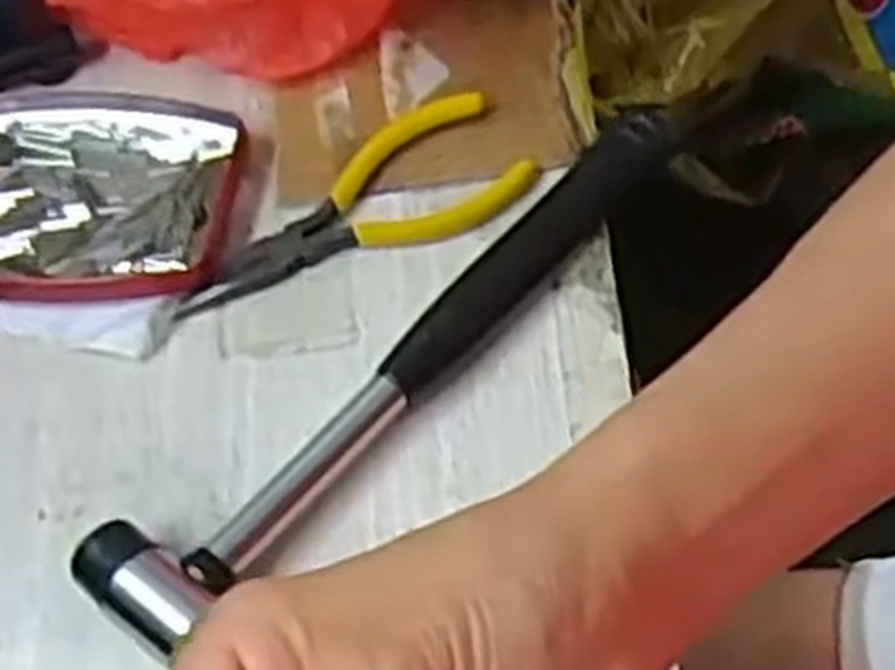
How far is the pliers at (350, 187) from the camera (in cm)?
45.3
